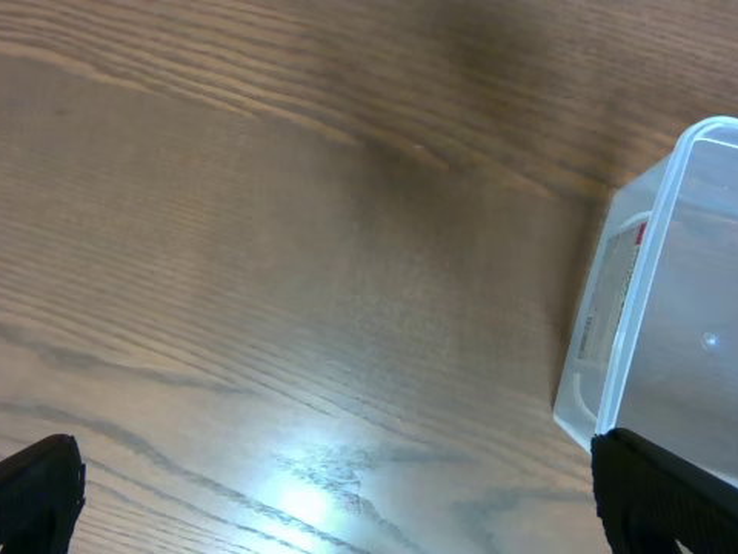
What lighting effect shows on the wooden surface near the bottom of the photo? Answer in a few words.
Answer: A bright, glossy glare
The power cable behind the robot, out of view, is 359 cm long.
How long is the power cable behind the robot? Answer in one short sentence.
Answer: The power cable is 359 cm long.
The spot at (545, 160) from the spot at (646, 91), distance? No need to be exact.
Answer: 8 cm.
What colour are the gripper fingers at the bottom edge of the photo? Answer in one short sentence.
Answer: The gripper fingers are black.
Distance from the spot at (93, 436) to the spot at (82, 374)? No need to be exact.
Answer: 4 cm.
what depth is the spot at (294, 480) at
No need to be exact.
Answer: 33 cm.
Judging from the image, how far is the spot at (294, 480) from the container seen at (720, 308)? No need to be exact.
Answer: 30 cm.
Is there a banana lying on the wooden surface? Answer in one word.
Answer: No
